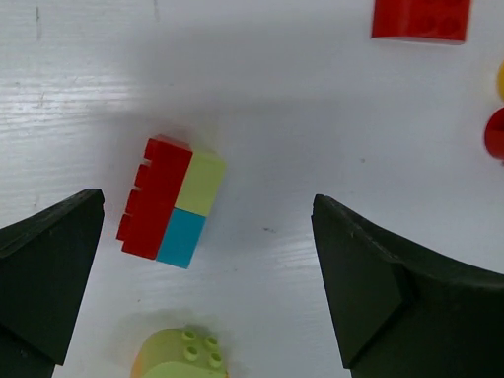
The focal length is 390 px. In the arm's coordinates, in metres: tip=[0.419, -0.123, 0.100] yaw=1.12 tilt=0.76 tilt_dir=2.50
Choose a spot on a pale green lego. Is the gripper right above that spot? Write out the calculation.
Pale green lego: at (206, 169)
Where the gripper would land: (189, 174)
Error right in the picture ≈ 0.010 m
Error up in the picture ≈ 0.003 m
Picture right, in the arm's axes = (cos(yaw), sin(yaw)) = (cos(1.12), sin(1.12)) = (0.436, 0.900)
Picture up, in the arm's axes = (-sin(yaw), cos(yaw)) = (-0.900, 0.436)
Move = error right × picture right + error up × picture up = 0.010 × (0.436, 0.900) + 0.003 × (-0.900, 0.436) = (0.002, 0.010) m
Target = tip + move = (0.419, -0.123) + (0.002, 0.010) = (0.421, -0.113) m
Distance to move = √(0.002² + 0.010²) = 0.010 m
Lined up (within 0.02 m)? 0.010 < 0.02, so yes
